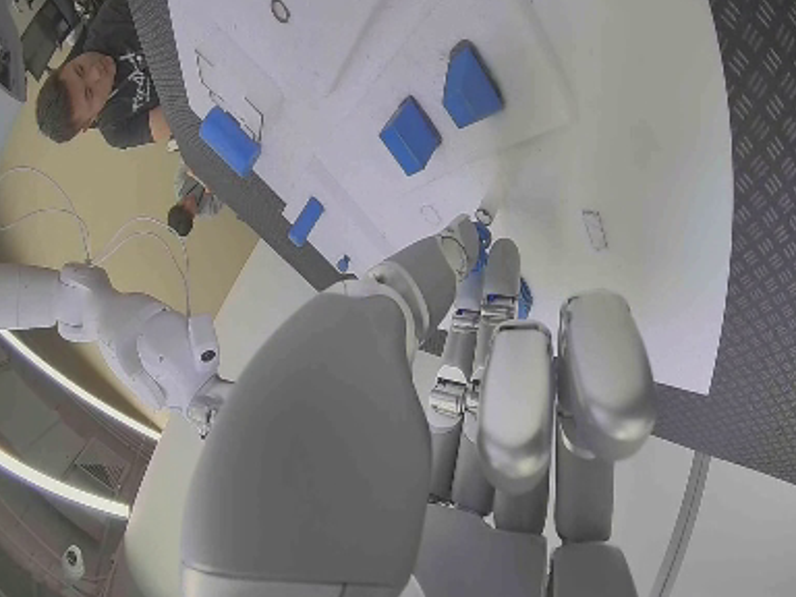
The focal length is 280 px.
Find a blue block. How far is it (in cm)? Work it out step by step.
Location: (409, 135)
Edges: (395, 114), (428, 161)
Apparent span = √((428 − 395)² + (161 − 114)²) = 57 px
True span ≈ 2.2 cm
Distance from the camera = focal length × true span / apparent span = 280 × 2.2 / 57 = 10.8 cm
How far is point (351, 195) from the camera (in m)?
0.214
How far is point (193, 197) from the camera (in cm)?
160.7
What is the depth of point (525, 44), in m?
0.066
